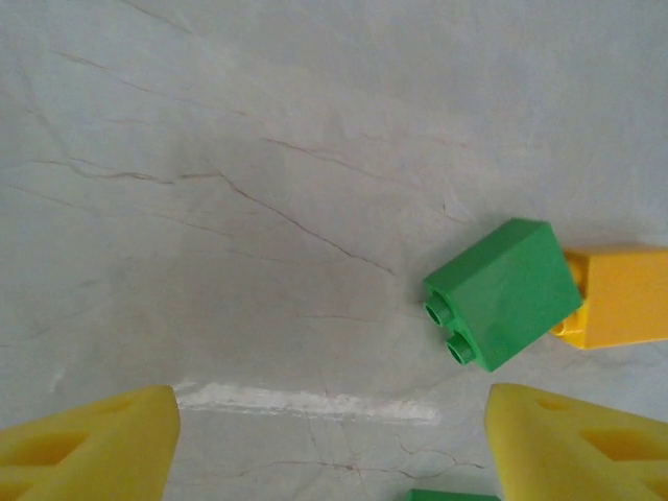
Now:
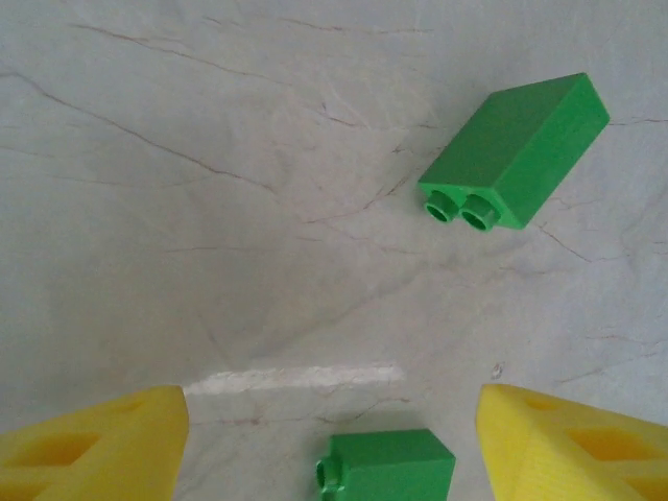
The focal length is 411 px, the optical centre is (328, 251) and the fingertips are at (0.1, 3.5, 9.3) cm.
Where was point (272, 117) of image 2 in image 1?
[401, 214]
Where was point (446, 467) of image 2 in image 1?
out of view
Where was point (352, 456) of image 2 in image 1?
out of view
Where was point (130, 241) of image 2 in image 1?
[276, 306]
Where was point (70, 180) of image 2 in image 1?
[241, 254]
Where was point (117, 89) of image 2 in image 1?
[287, 187]
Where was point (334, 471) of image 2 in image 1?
out of view
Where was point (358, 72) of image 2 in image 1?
[476, 181]
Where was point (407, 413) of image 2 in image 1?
[480, 479]
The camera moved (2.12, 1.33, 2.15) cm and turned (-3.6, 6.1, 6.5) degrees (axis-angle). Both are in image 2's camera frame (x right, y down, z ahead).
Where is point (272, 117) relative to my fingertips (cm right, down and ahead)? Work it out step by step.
In image 1: (401, 214)
Lens distortion: small
With the camera's turn undone = (401, 214) rotated by (3.6, -6.1, -6.5) degrees = (351, 183)
Shift in x = 351 − 272 = 79 px
Pixels from centre = 351 − 328 = 23 px
Depth = (focal length × move right − pixels from centre × move ahead) ÷ shift = (411 × 2.12 − 23 × 2.15) ÷ 79 = (871.32 − 49.45) ÷ 79 = 821.87 ÷ 79 = 10.4 cm
Right of the camera = (x − centre x) × depth ÷ focal length = (272 − 328) × 10.4 ÷ 411 = -1.4 cm
Down from the camera = (y − centre y) × depth ÷ focal length = (117 − 251) × 10.4 ÷ 411 = -3.4 cm
From the fingertips = (right, down, depth) − fingertips = (-1.4, -3.4, 10.4) − (0.1, 3.5, 9.3) = (-1.5, -6.9, 1.1) cm
Is that point where the fingertips would close? no
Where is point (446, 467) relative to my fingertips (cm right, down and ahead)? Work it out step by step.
In image 1: out of view, so can't triangulate
Depth ≈ 12.8 cm
Right of the camera = (x − centre x) × depth ÷ focal length = (446 − 328) × 12.8 ÷ 411 = 3.7 cm
Down from the camera = (y − centre y) × depth ÷ focal length = (467 − 251) × 12.8 ÷ 411 = 6.7 cm
From the fingertips = (right, down, depth) − fingertips = (3.7, 6.7, 12.8) − (0.1, 3.5, 9.3) = (3.6, 3.2, 3.5) cm
Is that point where the fingertips would close? no
